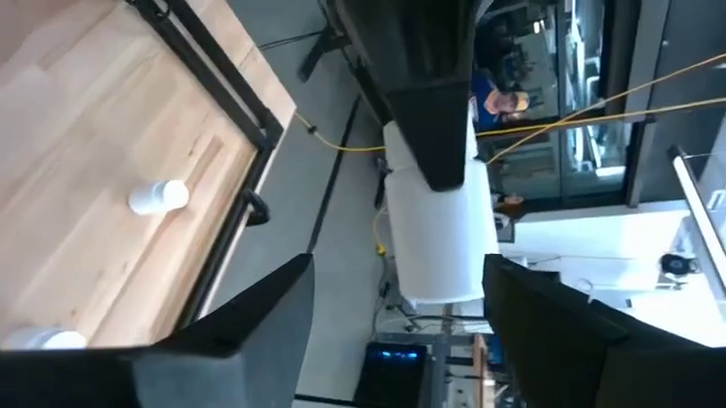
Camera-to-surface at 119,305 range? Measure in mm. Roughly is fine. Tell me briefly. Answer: Around 459 millimetres.
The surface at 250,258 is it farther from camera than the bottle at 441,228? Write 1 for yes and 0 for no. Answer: 1
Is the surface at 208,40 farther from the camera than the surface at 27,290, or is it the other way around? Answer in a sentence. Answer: The surface at 208,40 is the more distant one.
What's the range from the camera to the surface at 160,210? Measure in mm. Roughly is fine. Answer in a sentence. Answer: I'd estimate 485 millimetres.
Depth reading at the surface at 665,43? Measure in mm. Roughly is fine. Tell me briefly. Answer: Somewhere near 3131 millimetres.
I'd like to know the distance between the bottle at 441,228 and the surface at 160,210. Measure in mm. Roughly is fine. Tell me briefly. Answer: Somewhere around 463 millimetres.
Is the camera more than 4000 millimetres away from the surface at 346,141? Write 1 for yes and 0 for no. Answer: 0
